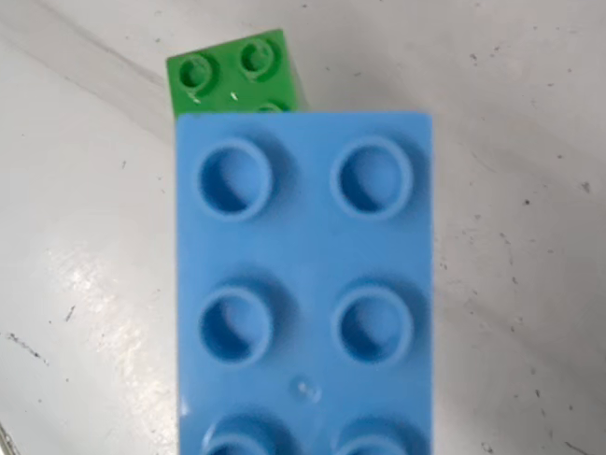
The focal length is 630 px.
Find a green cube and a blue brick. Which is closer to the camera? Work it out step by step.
Green cube: pixel (237, 76), depth: about 16.0 cm
Blue brick: pixel (305, 192), depth: about 7.8 cm
Comparison: 7.8 < 16.0
Answer: blue brick
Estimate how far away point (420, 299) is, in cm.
7.6
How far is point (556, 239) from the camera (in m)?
0.217
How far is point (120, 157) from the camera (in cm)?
24.2
